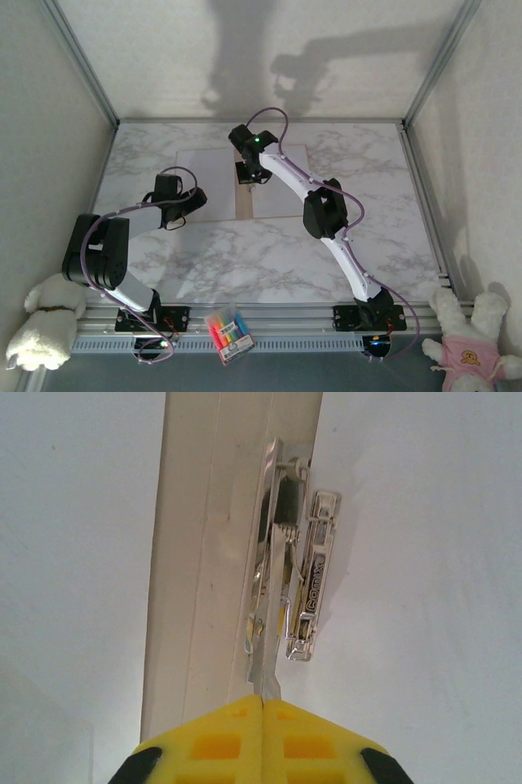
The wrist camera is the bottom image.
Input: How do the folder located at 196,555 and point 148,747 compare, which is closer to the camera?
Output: Point 148,747
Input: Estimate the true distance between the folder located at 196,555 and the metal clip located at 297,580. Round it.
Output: 4 cm
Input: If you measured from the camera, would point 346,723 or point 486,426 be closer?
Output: Point 486,426
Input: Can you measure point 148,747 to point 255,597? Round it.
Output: 8 cm
